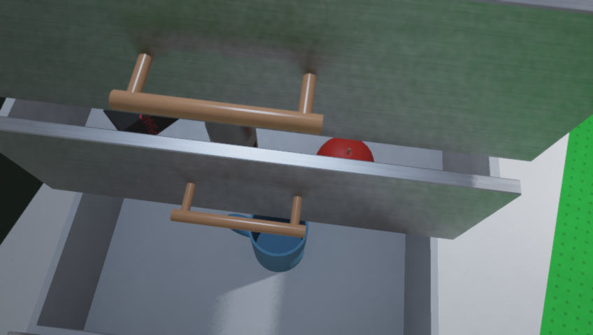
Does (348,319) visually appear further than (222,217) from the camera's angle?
Yes

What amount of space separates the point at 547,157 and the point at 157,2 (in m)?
0.655

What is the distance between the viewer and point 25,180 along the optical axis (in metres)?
1.030

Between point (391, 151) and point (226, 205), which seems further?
point (391, 151)

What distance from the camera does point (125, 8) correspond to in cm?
20.8

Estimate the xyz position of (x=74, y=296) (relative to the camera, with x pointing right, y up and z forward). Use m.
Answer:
(-0.263, -0.154, 0.496)

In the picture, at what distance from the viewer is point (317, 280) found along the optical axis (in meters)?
0.561

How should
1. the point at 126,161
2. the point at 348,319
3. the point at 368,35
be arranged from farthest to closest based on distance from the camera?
the point at 348,319
the point at 126,161
the point at 368,35

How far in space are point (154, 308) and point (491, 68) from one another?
1.613 feet

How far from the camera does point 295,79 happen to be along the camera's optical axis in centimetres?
24.5

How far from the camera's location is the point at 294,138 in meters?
0.474

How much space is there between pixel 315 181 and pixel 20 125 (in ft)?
0.753

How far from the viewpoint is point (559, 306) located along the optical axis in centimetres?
130.2

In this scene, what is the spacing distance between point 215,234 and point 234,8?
427mm

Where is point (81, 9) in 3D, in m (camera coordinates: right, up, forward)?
(-0.109, 0.081, 0.213)

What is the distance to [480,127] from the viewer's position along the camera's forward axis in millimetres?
267

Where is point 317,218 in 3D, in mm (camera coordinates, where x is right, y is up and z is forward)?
(21, -51, 422)

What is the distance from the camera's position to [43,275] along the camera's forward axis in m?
0.568

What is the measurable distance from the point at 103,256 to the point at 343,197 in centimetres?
37.0

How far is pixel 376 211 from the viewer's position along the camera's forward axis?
382 mm

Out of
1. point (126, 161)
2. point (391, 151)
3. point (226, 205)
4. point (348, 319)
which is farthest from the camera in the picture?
point (348, 319)

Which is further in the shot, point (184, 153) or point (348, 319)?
point (348, 319)

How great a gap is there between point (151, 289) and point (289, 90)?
406mm
